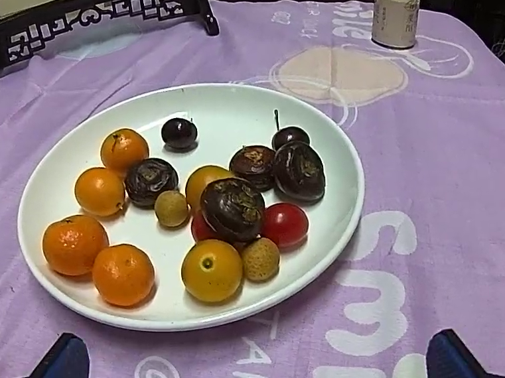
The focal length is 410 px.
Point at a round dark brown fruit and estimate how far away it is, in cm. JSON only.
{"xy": [231, 207], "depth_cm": 23.8}
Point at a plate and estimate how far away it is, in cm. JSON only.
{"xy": [234, 117], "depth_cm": 37.3}
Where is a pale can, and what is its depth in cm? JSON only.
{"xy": [397, 3], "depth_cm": 47.7}
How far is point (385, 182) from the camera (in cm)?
31.9
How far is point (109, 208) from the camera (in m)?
0.287
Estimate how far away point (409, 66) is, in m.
0.471
